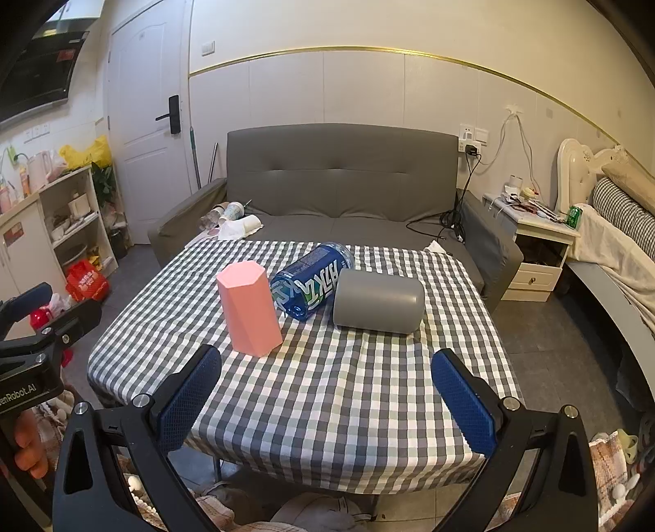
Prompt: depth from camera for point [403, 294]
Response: roughly 27.2 cm

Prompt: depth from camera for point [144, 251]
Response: roughly 160.0 cm

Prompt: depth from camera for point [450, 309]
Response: roughly 33.8 cm

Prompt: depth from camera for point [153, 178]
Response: roughly 135.5 cm

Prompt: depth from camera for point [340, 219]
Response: roughly 113.9 cm

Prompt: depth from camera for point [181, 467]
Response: roughly 50.1 cm

